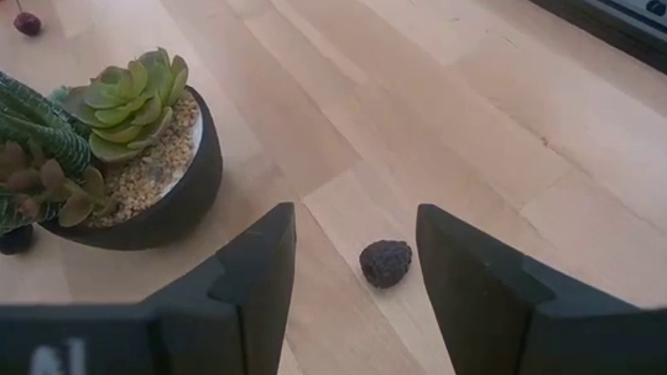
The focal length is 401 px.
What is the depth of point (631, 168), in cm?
22.7
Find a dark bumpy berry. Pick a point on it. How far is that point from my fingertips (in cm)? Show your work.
Where the fingertips would meet: pixel (361, 229), depth ≈ 10.9 cm
Dark bumpy berry: pixel (385, 262), depth ≈ 20.1 cm
Forward = object depth - fingertip depth = 20.1 - 10.9 = 9.2 cm
Right of the fingertips ≈ 2.1 cm
Down from the fingertips ≈ 3.3 cm
Distance = √(forward² + right² + down²) = √(9.2² + 2.1² + 3.3²) = 10.0 cm
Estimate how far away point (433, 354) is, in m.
0.187
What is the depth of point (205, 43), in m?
0.343
